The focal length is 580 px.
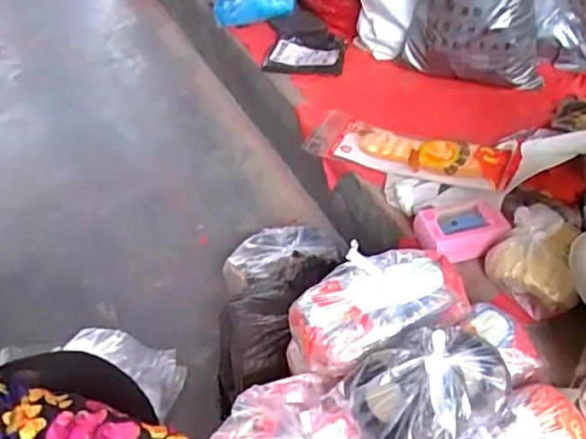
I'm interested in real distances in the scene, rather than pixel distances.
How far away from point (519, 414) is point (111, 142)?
1.048m

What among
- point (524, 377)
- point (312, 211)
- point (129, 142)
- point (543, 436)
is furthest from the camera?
point (129, 142)

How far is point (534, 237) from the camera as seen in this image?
706 mm

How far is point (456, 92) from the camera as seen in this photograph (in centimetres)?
102.7

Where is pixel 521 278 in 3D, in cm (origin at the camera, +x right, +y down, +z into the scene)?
(27.1, 7.0, 67.5)

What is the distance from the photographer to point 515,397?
0.574 meters

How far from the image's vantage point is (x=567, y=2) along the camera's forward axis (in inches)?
40.98

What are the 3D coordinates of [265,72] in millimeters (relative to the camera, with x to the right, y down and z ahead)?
(-52, -281, 1122)

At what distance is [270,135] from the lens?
1.216 m

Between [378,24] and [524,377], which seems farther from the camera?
[378,24]

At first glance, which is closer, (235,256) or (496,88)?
(235,256)

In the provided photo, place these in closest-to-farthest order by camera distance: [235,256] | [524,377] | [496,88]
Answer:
[524,377] < [235,256] < [496,88]

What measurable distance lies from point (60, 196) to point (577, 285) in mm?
980

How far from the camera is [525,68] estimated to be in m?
1.002

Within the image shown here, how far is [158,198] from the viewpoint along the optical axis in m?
1.195

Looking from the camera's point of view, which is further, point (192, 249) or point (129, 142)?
point (129, 142)

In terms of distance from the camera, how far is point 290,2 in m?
1.225

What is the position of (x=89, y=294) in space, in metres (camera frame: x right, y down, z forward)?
(-0.349, 0.129, 1.027)

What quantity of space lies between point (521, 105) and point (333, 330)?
0.644 m

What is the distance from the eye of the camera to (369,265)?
2.100ft

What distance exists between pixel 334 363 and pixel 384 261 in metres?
0.134

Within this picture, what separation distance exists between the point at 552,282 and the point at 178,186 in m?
0.784

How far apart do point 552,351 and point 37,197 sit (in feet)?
3.343
